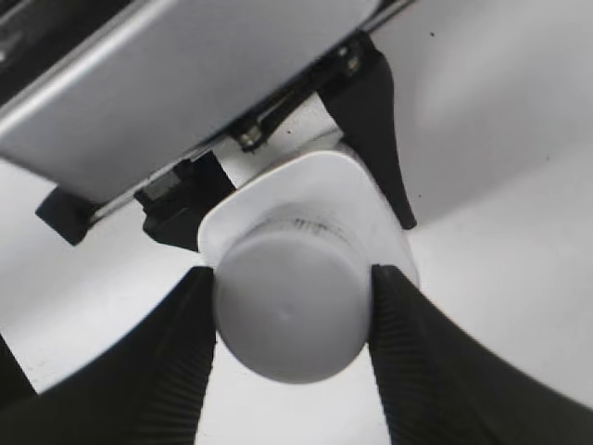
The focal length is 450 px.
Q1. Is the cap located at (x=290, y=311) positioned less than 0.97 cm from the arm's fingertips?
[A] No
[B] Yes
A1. A

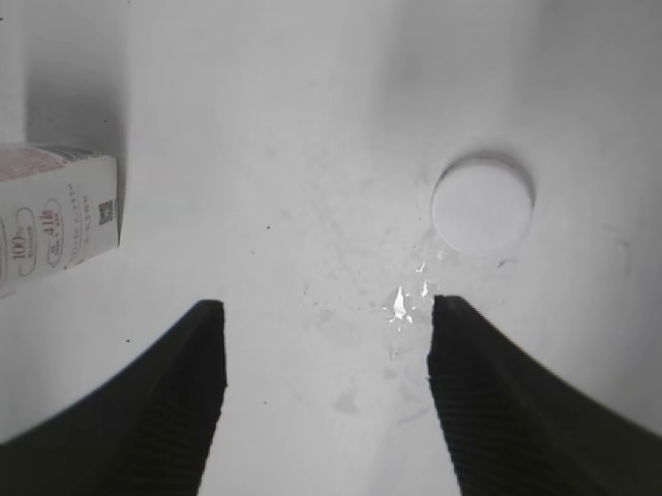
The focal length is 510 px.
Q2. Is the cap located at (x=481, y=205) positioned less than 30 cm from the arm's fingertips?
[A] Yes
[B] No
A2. A

